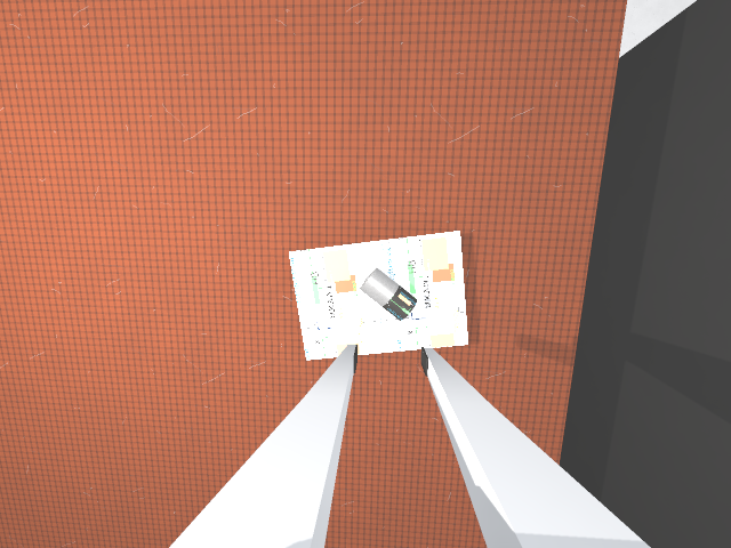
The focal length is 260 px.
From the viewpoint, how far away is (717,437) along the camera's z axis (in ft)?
1.250

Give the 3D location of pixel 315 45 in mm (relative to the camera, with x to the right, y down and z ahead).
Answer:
(-59, -272, 303)

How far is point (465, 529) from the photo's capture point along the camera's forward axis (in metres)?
0.388

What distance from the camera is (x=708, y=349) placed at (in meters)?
0.394

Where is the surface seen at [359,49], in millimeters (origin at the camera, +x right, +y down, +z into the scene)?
(-7, -265, 302)

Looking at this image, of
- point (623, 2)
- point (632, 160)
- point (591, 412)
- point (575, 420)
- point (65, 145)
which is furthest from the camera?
point (575, 420)

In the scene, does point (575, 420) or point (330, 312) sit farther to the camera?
point (575, 420)

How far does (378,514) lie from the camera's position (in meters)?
0.391

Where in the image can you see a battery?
(388, 293)

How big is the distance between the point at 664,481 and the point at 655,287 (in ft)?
1.118

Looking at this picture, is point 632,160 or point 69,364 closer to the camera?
point 69,364

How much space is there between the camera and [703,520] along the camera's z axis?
0.395 m

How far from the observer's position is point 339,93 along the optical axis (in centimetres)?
31.0

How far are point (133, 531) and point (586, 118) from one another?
2.909 ft

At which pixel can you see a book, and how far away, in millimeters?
(364, 320), 326 millimeters

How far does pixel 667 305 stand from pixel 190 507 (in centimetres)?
87.1

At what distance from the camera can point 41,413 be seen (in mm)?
393

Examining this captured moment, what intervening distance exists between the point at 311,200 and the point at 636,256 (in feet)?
2.087

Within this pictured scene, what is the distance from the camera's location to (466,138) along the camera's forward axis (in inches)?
12.21
